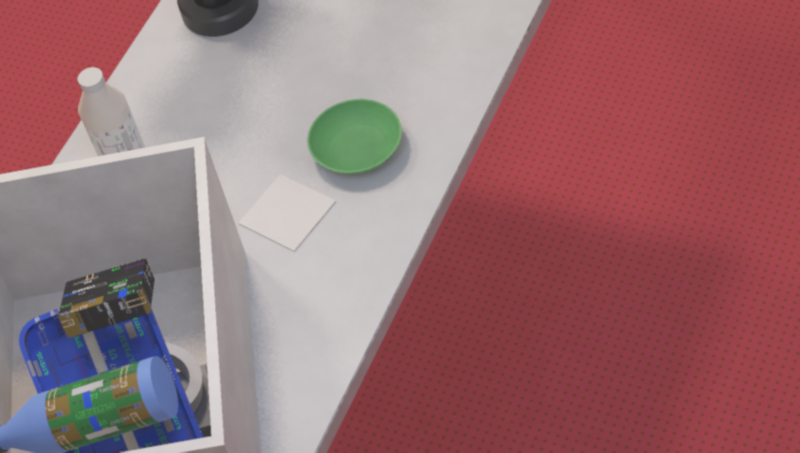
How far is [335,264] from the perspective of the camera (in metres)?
2.044

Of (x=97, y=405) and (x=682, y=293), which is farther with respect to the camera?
(x=682, y=293)

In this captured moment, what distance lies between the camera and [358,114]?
216.5 centimetres

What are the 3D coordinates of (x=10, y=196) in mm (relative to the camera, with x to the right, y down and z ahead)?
(-441, -34, 1924)

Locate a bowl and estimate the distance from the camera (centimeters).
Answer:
(354, 136), 215.7 centimeters

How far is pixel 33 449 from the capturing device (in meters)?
1.794

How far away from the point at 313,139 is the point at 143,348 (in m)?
0.399

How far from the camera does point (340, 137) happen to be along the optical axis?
2.159 metres

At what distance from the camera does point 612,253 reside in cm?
275.0

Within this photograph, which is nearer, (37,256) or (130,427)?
(130,427)

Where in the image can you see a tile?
(287, 212)

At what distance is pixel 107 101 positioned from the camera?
6.768 feet

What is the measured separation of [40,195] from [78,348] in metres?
0.186

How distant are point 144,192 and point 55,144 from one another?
1.169 meters

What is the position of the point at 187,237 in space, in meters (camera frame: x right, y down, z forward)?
(-0.253, 0.013, 2.020)

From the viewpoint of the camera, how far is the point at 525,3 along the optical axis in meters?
2.261

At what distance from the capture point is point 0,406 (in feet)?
6.357

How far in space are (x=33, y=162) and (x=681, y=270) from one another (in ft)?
3.839

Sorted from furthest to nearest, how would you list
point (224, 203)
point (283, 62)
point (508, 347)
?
1. point (508, 347)
2. point (283, 62)
3. point (224, 203)
